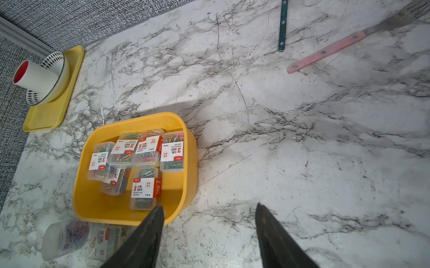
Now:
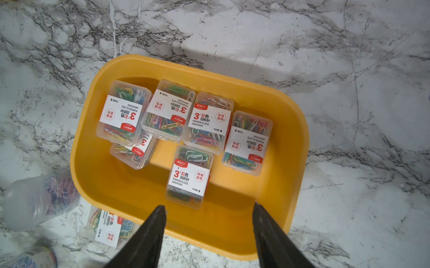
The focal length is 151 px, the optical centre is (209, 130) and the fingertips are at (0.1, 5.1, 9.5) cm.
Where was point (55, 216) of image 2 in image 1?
[72, 251]
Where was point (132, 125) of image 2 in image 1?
[103, 164]
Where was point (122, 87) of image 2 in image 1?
[100, 146]
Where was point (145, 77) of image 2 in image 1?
[114, 137]
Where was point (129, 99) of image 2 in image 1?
[102, 151]
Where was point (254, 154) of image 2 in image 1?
[177, 156]
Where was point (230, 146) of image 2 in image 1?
[162, 156]
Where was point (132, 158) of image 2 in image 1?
[112, 190]
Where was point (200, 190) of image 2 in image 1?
[149, 194]
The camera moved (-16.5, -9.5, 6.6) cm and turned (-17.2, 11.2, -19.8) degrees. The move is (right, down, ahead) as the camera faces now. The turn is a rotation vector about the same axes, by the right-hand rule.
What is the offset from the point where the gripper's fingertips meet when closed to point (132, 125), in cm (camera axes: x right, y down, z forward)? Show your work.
Match in image 1: (103, 164)
Lens distortion: small
With the camera's turn undone = (103, 164) rotated by (17.2, -11.2, 19.8) degrees = (51, 69)
Shift in x = 51 - 132 = -81 px
Pixels from centre = 51 - 209 = -158 px
Depth = (focal length × move right - pixels from centre × move ahead) / shift = (151 × (-16.5) - (-158) × 6.6) / (-81) = (-2491.5 - (-1042.8)) / (-81) = -1448.7 / (-81) = 17.9 cm
Right of the camera = (x - centre x) × depth / focal length = (132 - 209) × 17.9 / 151 = -9.1 cm
Down from the camera = (y - centre y) × depth / focal length = (125 - 130) × 17.9 / 151 = -0.6 cm
Offset = (right, down, depth) - fingertips = (-9.1, -0.6, 17.9) - (0.1, 5.1, 9.5) = (-9.2, -5.7, 8.4) cm
If I closed now, would that point be between the fingertips? no
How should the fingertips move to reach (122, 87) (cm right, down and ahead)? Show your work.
Match in image 1: (100, 146)
Lens distortion: small
With the camera's turn undone = (100, 146) rotated by (17.2, -11.2, 19.8) degrees = (49, 45)
Shift in x = 49 - 122 = -73 px
Pixels from centre = 49 - 209 = -160 px
Depth = (focal length × move right - pixels from centre × move ahead) / shift = (151 × (-16.5) - (-160) × 6.6) / (-73) = (-2491.5 - (-1056)) / (-73) = -1435.5 / (-73) = 19.7 cm
Right of the camera ≈ -11.4 cm
Down from the camera ≈ -5.2 cm
Offset = (right, down, depth) - fingertips = (-11.4, -5.2, 19.7) - (0.1, 5.1, 9.5) = (-11.5, -10.3, 10.2) cm
If I closed now, would that point be between the fingertips? no
